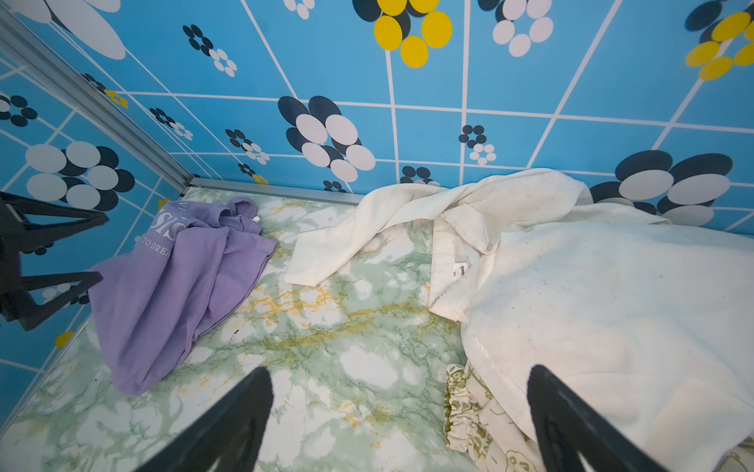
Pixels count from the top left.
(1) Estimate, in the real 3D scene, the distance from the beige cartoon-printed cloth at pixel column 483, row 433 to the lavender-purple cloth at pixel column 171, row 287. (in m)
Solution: 0.493 meters.
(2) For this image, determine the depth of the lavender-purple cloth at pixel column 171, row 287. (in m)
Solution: 0.423 meters.
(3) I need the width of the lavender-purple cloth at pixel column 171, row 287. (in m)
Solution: 0.177 meters.
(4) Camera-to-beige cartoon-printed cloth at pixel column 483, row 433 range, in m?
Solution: 0.283 meters.
